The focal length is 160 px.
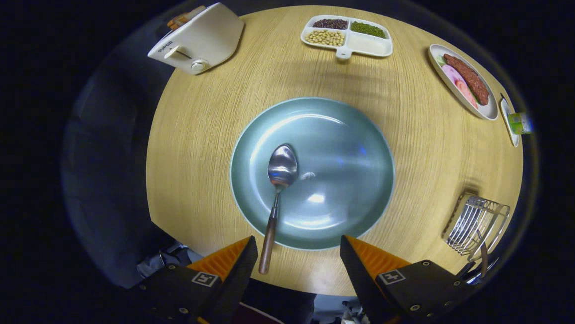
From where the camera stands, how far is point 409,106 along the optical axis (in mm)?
170

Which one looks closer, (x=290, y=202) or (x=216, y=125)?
(x=290, y=202)

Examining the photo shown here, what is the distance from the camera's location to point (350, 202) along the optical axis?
7.32 inches

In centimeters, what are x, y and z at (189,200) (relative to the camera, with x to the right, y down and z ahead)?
(-19.6, 8.2, 27.3)

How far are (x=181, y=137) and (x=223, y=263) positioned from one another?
0.963 feet

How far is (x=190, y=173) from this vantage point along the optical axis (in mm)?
269

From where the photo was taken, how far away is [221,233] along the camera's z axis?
0.253 m

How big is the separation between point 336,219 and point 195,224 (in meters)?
0.273

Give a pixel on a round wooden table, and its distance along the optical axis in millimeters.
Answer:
(424, 153), 164 millimeters

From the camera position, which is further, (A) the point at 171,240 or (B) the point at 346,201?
(A) the point at 171,240

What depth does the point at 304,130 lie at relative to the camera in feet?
0.669

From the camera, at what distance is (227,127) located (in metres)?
0.246

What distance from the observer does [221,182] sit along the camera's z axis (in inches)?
9.75

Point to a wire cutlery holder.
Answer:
(476, 222)

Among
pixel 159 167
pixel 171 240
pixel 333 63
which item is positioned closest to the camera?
pixel 333 63

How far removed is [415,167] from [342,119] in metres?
0.122

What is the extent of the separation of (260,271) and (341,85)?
1.011ft

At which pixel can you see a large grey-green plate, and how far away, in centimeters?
[344, 138], 19.0 centimeters

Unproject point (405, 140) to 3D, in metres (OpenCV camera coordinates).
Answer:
(0.154, -0.036, 0.174)

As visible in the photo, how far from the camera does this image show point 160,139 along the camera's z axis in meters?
0.305

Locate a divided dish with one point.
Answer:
[346,36]

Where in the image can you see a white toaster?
[199,38]
